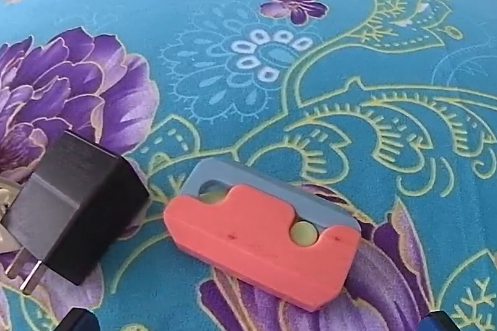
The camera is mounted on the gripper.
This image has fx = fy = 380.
Q: Would pushing the orange-and-blue block near (264, 244) to the left, as seen from the camera, move it toward the black charger?
A: Yes.
Q: If I tell you to grab whichever is farther right in the image, which do you take, the orange-and-blue block near (264, 244) or the black charger?
A: The orange-and-blue block.
